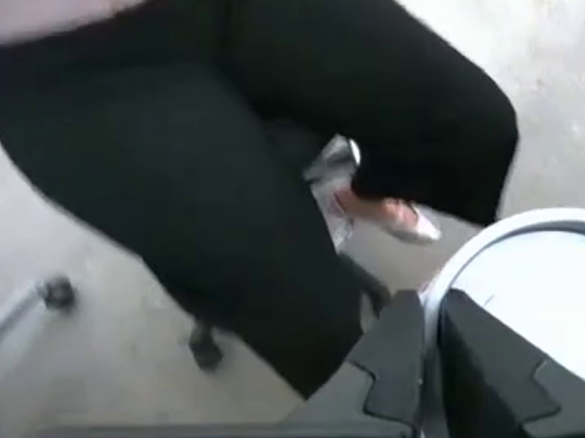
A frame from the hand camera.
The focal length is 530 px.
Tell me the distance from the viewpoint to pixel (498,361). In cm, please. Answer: 7.1
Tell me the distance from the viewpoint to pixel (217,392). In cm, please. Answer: 111.8
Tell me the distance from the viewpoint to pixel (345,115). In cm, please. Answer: 60.9
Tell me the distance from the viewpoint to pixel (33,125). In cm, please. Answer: 49.2
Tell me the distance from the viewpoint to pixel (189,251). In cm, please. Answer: 53.1
